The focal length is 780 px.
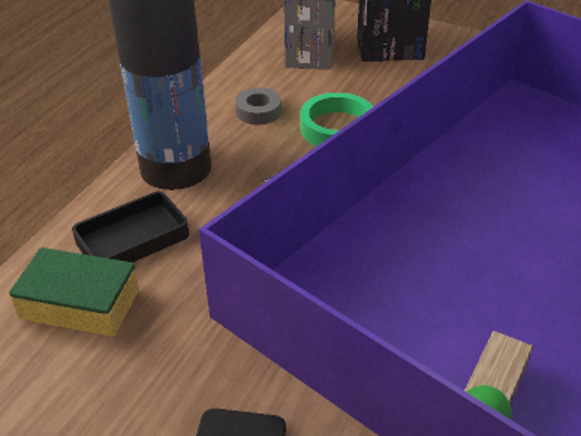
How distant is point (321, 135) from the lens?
38.91 inches

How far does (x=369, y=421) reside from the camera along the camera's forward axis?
2.234 ft

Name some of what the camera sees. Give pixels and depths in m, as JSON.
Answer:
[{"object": "box", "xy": [309, 0], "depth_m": 1.076}]

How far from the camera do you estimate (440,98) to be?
96.3 centimetres

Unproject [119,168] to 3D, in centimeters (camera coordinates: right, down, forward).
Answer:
(-21.2, -6.1, 97.5)

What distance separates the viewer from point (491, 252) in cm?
84.9

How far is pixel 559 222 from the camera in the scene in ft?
2.899

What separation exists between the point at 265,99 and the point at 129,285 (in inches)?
15.03

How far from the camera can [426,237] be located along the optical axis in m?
0.868

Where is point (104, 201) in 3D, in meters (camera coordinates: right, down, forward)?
(-0.219, -0.019, 0.928)

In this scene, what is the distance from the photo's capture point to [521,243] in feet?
2.817

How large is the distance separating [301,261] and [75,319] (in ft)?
0.787

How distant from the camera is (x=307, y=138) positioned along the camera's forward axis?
3.312 feet

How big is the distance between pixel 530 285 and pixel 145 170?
18.11 inches
